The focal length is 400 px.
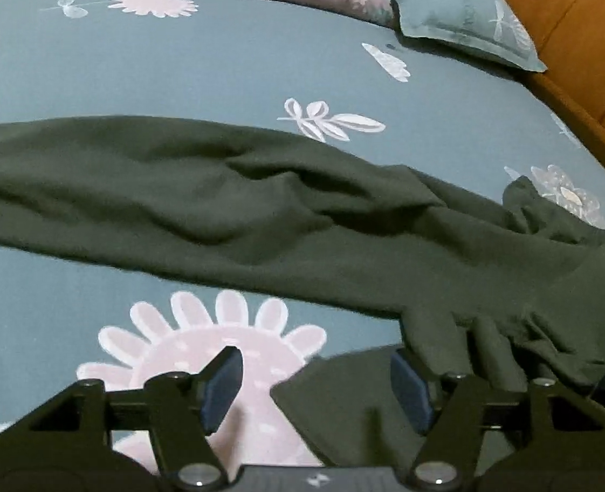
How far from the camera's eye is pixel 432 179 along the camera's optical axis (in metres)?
0.330

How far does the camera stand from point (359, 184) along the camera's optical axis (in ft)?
0.948

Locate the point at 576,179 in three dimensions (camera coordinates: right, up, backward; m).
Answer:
(0.468, 0.119, -0.569)

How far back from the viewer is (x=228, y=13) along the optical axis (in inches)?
22.17

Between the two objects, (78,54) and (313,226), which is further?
(78,54)

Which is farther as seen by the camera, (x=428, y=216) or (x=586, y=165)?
(x=586, y=165)

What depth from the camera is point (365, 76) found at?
521 millimetres

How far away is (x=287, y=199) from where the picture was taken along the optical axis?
0.285 m

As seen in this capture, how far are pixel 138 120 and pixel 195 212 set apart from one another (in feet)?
0.346

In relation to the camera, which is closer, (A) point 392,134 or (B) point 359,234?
(B) point 359,234

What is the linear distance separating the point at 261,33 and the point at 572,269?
0.505m

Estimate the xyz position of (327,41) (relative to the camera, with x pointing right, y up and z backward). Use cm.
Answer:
(3.7, 32.6, -58.3)

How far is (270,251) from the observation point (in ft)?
0.860

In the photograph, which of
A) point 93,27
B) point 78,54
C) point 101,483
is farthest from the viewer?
point 93,27

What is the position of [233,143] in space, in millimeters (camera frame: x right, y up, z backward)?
(-55, 82, -312)

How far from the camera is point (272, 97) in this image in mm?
404

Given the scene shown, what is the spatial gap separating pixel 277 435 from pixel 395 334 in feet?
0.342

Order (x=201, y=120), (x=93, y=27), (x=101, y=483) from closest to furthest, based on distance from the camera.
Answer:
(x=101, y=483), (x=201, y=120), (x=93, y=27)

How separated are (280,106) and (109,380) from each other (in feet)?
1.026

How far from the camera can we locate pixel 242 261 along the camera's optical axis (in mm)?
251

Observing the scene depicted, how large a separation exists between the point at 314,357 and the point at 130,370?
0.322 feet

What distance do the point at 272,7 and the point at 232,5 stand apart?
0.271ft

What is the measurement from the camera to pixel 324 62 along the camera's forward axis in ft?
1.683
